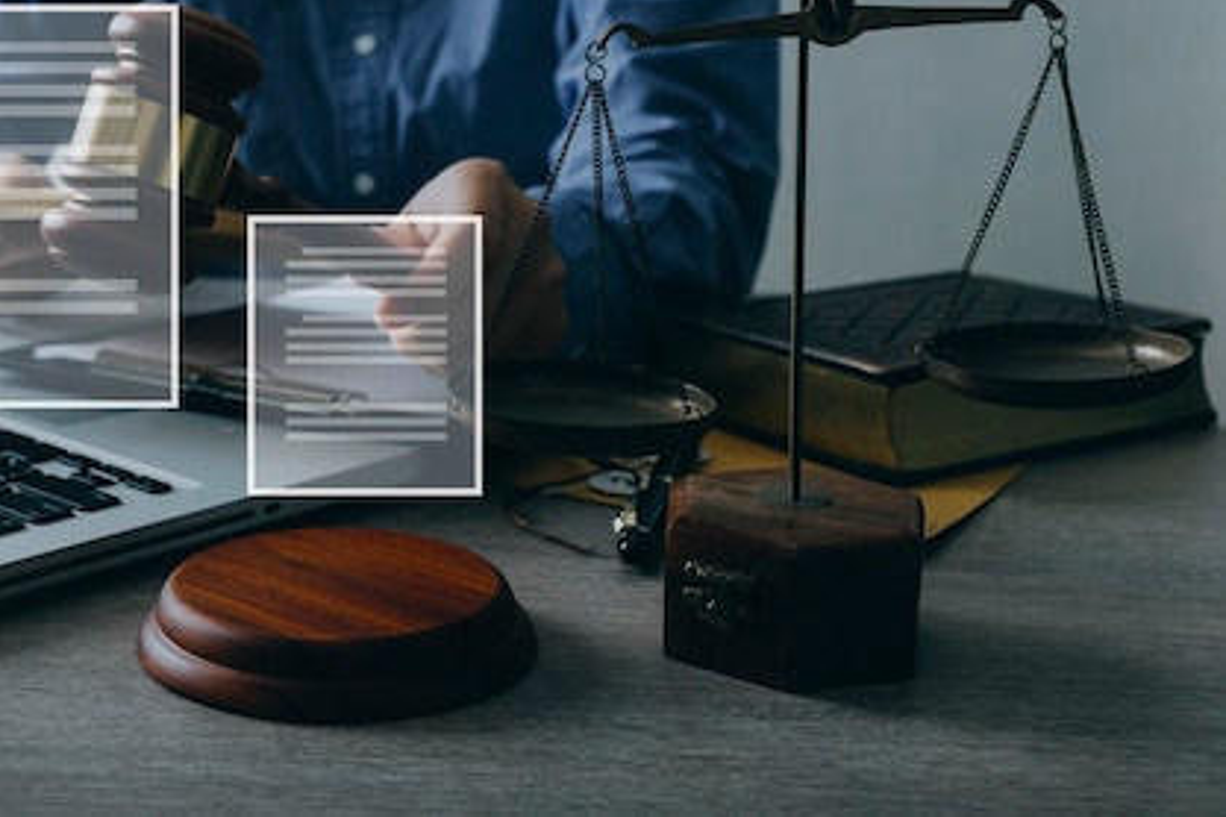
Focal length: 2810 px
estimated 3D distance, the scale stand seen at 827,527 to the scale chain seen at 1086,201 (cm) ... 14.9
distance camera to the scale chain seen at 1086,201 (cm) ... 81.9
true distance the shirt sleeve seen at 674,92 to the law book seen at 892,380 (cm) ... 34.4
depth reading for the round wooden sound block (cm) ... 72.8
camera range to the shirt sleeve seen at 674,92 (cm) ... 122.4
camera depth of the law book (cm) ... 89.9
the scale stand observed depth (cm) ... 74.0
